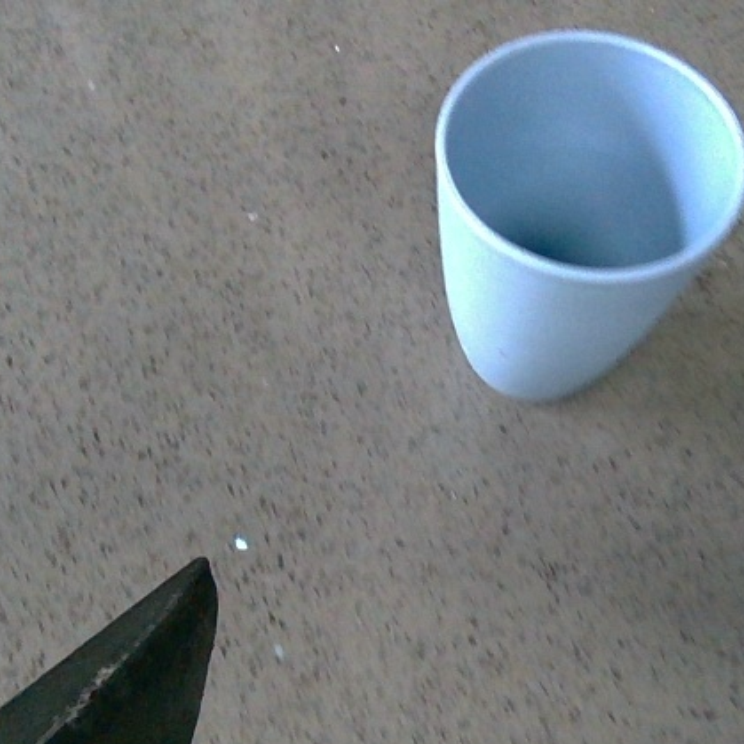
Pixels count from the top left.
Along the gripper's pointing direction, the cup lies ahead of the fingertips by 15.4 cm.
In the eye-in-hand camera, the up/down gap between the gripper's aim and the cup is 3.5 cm up.
Relative to the gripper, the cup is on the right.
